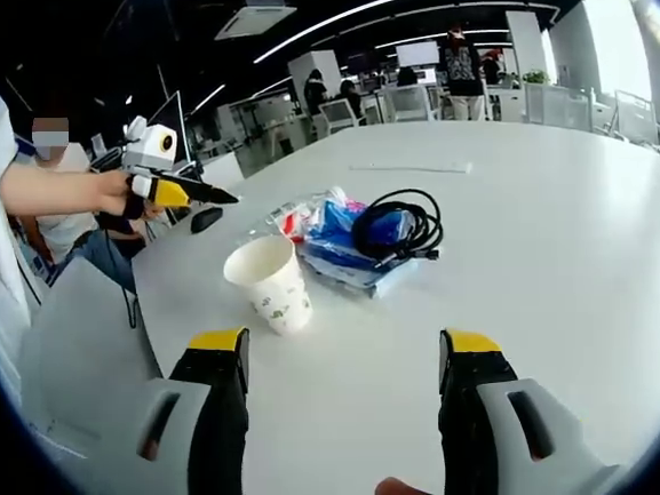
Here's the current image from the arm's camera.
Towing the cup and the packet located at (342,246) away from the lens together, is the cup the trailing one? Return JSON.

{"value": "yes"}

If a torch held at the camera lights two identical objects, which ends up lit more strongly, the cup or the packet located at (342,246)? Return JSON.

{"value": "the cup"}

